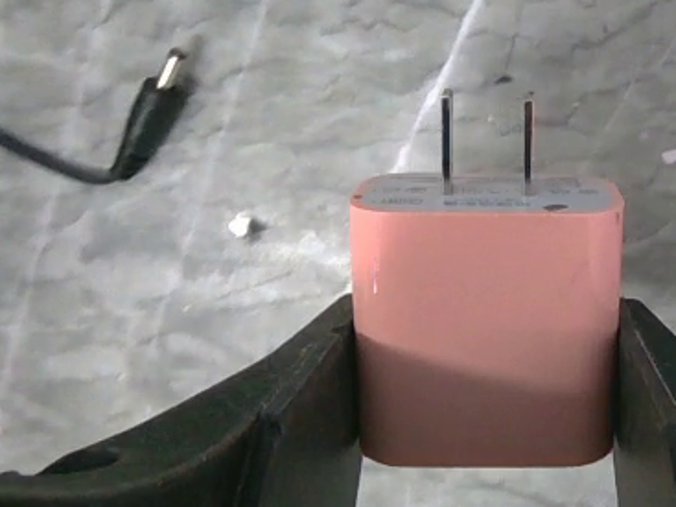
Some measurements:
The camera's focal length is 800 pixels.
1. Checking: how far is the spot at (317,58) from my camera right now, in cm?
17.1 cm
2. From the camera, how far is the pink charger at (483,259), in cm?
11.7 cm
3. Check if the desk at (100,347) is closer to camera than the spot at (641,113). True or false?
false
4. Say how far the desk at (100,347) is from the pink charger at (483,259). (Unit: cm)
13.7 cm
